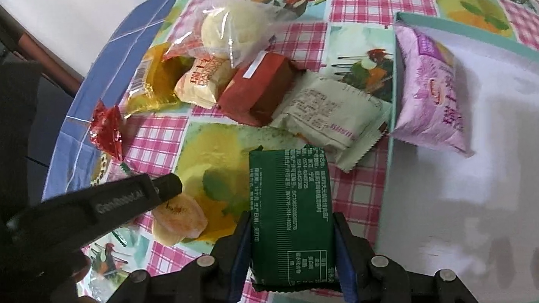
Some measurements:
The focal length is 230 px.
In this photo, which way should my eyes move to go from the pink packet at (429, 120) to the dark green snack packet at (290, 194), right or left?
A: right
B: left

B

Which way should a wrist camera swing, right or left, to re-center its view from the pink packet at (429, 120) to the dark green snack packet at (290, 194)?
A: left
B: right

A

